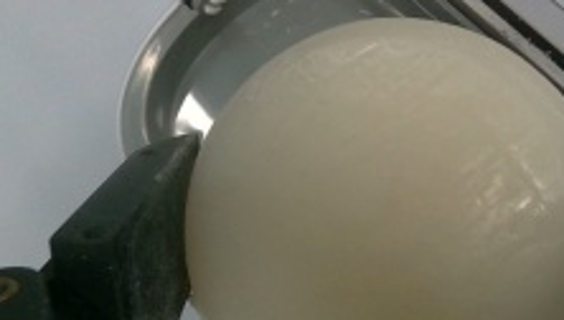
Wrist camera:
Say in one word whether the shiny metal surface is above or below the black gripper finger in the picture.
above
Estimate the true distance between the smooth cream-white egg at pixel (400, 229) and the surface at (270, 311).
0.9 inches.
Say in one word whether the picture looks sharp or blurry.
blurry
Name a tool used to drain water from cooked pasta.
a colander
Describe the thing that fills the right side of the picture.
smooth, rounded, cream-white object
